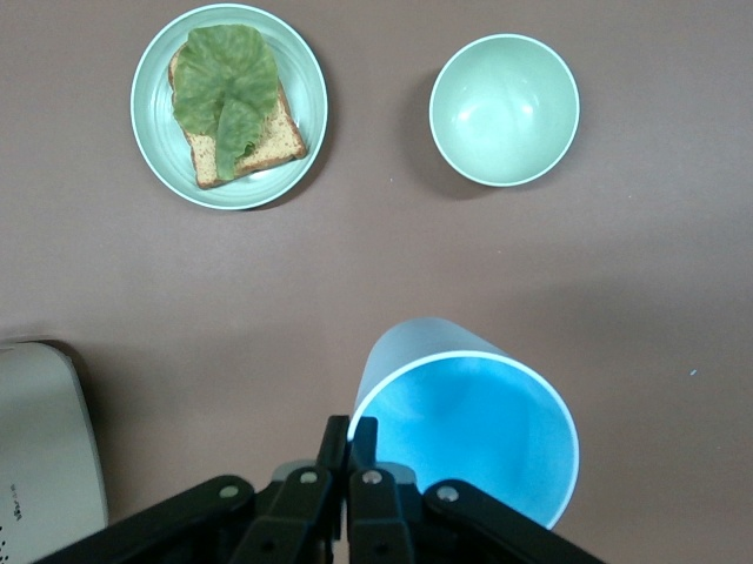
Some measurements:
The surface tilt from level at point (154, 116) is 20 degrees.
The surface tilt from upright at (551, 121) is 32 degrees.
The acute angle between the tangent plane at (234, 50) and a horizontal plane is 3 degrees.
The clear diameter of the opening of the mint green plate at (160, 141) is 7.5 in.
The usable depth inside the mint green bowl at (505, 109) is 1.8 in.
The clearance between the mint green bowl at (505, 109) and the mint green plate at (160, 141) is 3.9 in.
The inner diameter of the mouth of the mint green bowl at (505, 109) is 4.9 in.
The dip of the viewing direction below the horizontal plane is 84 degrees.
